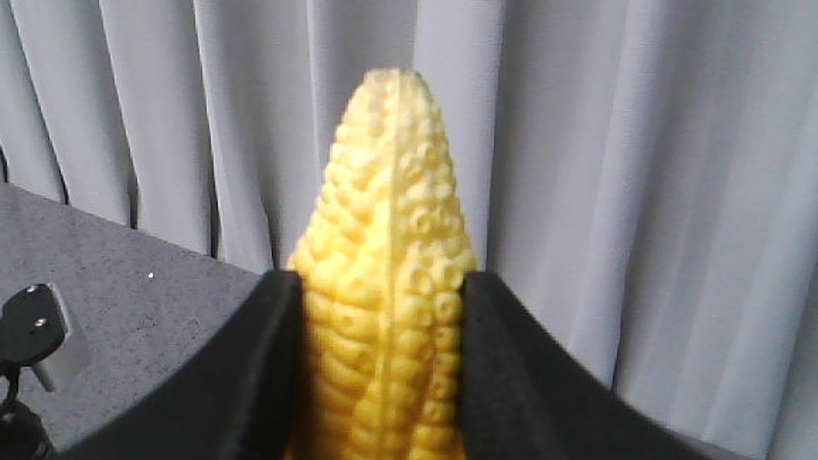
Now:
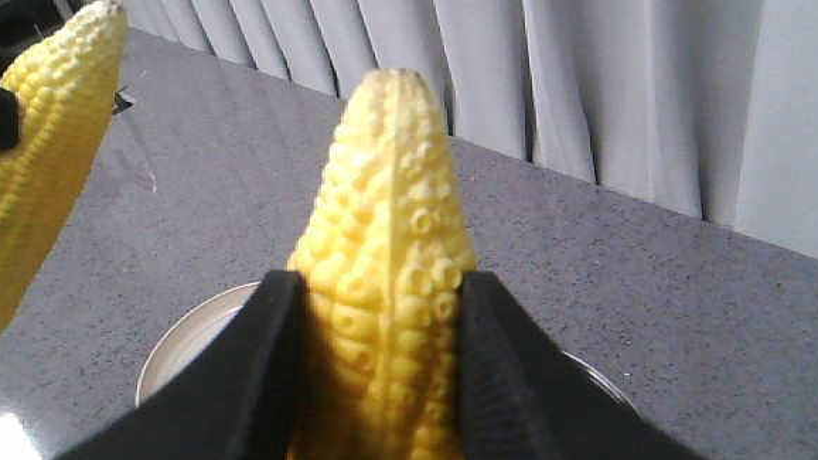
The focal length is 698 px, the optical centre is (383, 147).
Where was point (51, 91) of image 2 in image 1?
out of view
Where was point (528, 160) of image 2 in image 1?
[211, 253]
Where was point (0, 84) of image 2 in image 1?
out of view
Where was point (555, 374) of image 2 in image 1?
on the gripper
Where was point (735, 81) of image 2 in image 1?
hidden
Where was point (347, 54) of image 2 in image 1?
[17, 135]
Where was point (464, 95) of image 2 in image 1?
[147, 186]
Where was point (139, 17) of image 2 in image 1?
out of view
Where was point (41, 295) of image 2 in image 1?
out of view
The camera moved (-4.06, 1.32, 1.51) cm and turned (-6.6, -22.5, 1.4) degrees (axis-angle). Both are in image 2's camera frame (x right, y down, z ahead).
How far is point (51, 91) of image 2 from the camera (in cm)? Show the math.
In image 1: out of view, so can't triangulate
Estimated depth ~ 25.4 cm
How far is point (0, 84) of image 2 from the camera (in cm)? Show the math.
In image 1: out of view, so can't triangulate
Estimated depth ~ 26.2 cm
